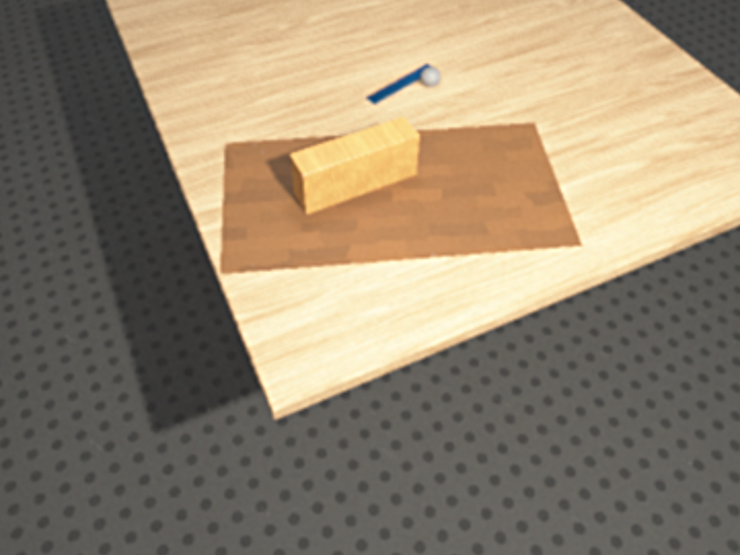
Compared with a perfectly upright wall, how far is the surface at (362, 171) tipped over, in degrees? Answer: About 0°
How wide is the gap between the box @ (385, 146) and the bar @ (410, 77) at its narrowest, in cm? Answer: About 14.6 cm
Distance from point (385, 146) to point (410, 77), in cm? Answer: About 31.4 cm
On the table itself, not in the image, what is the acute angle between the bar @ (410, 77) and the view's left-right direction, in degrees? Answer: About 41°
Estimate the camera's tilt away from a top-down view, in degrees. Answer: About 36°
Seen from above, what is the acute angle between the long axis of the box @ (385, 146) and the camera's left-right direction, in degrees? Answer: About 27°
